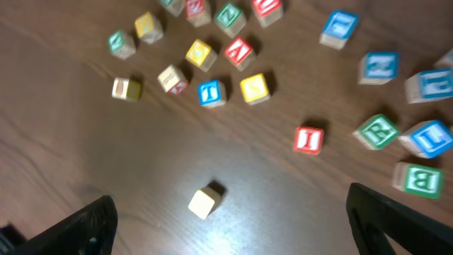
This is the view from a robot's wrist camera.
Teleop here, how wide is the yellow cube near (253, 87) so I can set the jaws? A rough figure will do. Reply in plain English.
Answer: It's about 3 centimeters across.
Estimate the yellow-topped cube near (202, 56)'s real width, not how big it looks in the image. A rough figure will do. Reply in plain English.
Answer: Somewhere near 4 centimeters.
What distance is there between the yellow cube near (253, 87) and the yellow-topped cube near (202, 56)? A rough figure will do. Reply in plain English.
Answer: The distance is about 9 centimeters.
